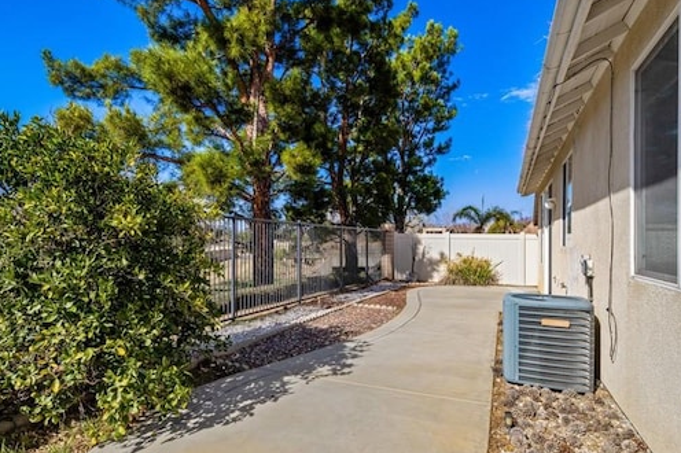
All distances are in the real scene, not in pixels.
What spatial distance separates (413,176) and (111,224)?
1683 centimetres

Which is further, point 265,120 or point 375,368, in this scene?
point 265,120

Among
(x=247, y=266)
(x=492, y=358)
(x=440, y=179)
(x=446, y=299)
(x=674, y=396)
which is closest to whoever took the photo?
(x=674, y=396)

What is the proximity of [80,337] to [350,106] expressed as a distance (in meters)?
12.8

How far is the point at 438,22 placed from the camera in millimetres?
18095

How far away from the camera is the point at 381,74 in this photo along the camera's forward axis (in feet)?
45.6

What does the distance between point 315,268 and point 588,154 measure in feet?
22.8

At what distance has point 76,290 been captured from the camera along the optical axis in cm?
277

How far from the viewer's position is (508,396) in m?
4.26

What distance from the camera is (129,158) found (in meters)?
3.37

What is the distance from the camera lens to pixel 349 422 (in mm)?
3443

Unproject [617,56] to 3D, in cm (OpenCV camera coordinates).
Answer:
(250, -154, 416)

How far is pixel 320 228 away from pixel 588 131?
22.2 feet

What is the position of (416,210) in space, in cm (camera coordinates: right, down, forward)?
(334, -68, 1925)

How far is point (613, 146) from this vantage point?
4211 millimetres

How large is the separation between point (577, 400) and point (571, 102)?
3.47 meters

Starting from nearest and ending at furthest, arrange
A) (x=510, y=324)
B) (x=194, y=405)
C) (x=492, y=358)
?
(x=194, y=405)
(x=510, y=324)
(x=492, y=358)

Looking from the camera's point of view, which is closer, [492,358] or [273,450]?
[273,450]

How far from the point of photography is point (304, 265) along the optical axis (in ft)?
34.0

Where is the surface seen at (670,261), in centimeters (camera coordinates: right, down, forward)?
(216, 24, 298)

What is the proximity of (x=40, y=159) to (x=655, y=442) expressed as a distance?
483cm

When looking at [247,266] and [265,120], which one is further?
[265,120]

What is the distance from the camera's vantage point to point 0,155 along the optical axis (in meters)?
3.14
